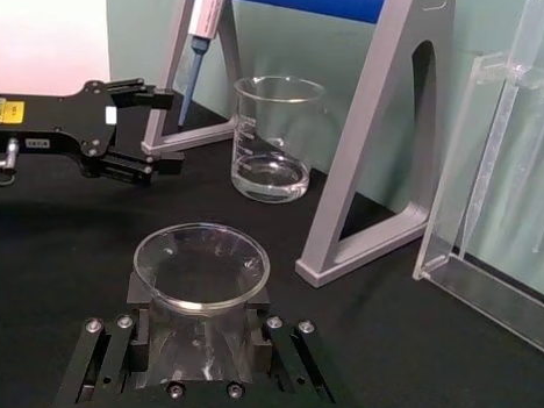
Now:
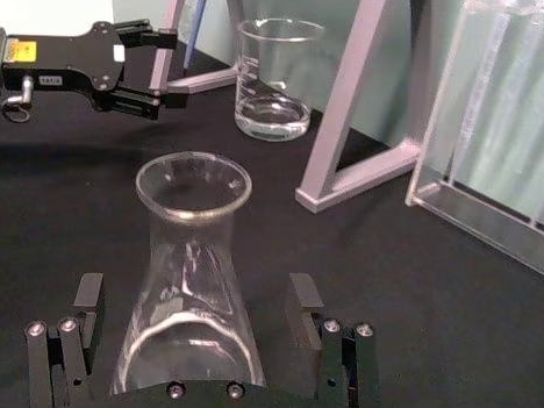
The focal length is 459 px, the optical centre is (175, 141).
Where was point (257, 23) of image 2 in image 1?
[254, 81]
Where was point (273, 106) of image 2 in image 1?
[271, 165]
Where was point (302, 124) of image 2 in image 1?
[301, 185]
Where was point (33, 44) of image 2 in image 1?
[20, 105]
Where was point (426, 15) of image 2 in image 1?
[430, 82]
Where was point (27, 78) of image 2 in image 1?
[12, 141]
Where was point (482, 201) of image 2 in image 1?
[495, 277]
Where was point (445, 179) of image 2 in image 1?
[455, 251]
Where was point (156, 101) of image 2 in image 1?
[148, 168]
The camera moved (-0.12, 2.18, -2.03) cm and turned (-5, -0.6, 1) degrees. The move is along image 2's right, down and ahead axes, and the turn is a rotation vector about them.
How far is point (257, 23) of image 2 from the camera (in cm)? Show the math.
Match in image 1: (254, 81)
Lens distortion: small
Without the rotation = (254, 81) rotated by (5, 0.6, -1) degrees = (259, 38)
Disparity in y = 38 - 23 = 15 px
Pixels from centre = 38 - 141 = -103 px
Depth = (focal length × move down - pixels from centre × move ahead) / disparity = (459 × 2.18 - (-103) × (-2.03)) / 15 = (1000.62 - 209.09) / 15 = 791.53 / 15 = 52.8 cm
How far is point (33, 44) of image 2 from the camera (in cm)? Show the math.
Match in image 1: (20, 105)
Lens distortion: small
Without the rotation = (20, 105) rotated by (5, 0.6, -1) degrees = (23, 67)
Disparity in y = 67 - 44 = 23 px
Pixels from centre = 67 - 141 = -74 px
Depth = (focal length × move down - pixels from centre × move ahead) / disparity = (459 × 2.18 - (-74) × (-2.03)) / 23 = (1000.62 - 150.22) / 23 = 850.4 / 23 = 37.0 cm
